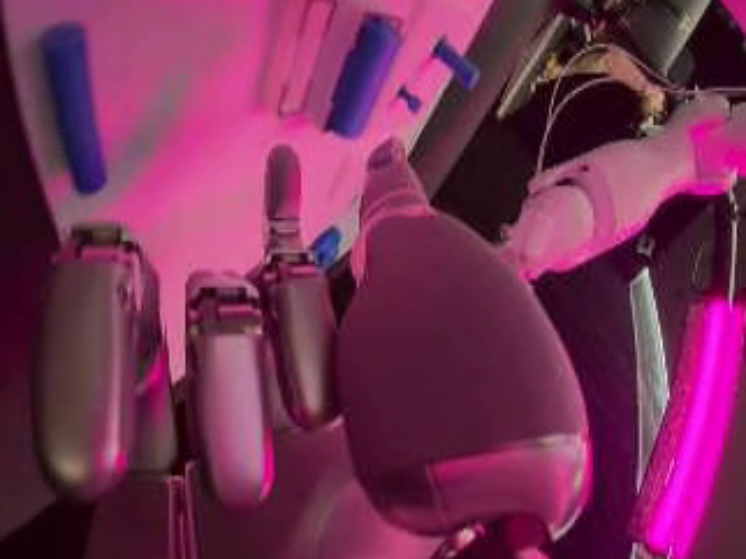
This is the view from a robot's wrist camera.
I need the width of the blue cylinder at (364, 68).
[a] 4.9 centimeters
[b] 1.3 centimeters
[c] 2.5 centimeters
c
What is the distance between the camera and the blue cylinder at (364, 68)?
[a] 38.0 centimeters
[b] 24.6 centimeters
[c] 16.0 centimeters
c
